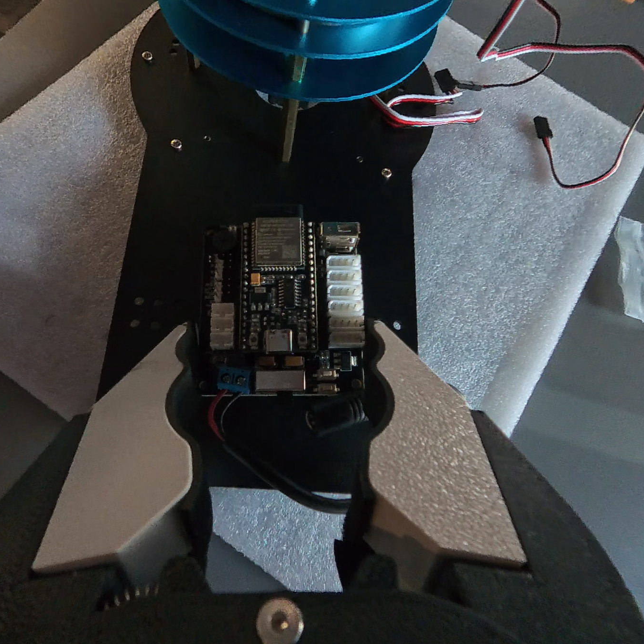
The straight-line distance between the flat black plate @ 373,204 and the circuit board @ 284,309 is 9.0 cm.
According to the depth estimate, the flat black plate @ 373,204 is 19.8 cm from the camera.
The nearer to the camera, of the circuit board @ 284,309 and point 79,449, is point 79,449.
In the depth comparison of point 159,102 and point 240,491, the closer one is point 240,491.
